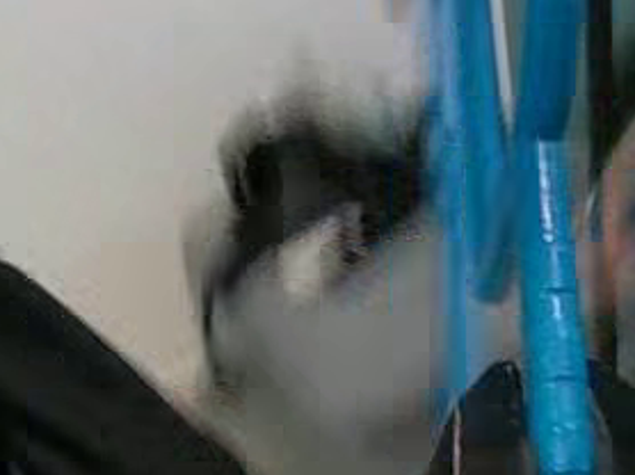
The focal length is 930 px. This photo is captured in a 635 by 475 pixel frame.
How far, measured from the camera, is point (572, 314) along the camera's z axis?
88 mm

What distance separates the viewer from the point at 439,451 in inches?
3.21

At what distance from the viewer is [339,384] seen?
0.894 metres

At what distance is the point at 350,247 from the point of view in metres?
1.030

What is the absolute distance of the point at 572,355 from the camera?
0.275 feet
